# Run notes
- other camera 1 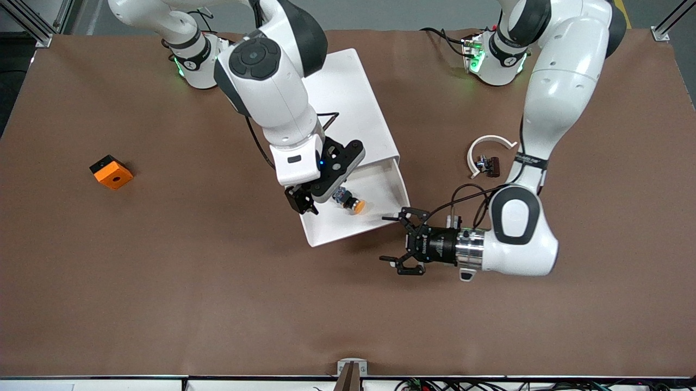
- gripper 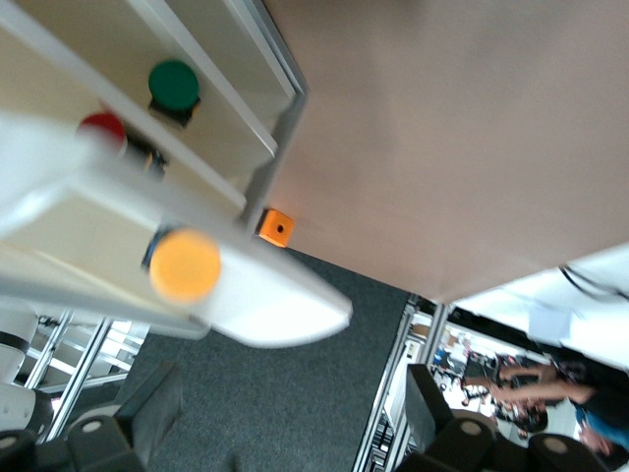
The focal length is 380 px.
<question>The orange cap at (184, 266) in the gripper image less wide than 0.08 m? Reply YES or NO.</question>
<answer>YES</answer>
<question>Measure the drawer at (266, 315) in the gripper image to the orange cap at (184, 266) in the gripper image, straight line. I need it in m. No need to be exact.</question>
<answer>0.10 m</answer>
